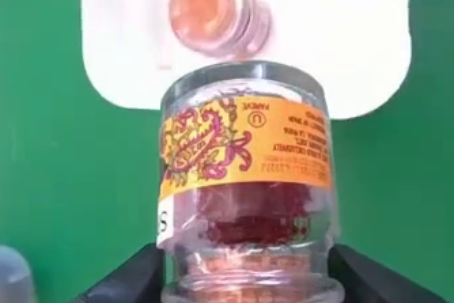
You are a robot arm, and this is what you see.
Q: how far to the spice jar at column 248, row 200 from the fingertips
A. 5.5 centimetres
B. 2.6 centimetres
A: B
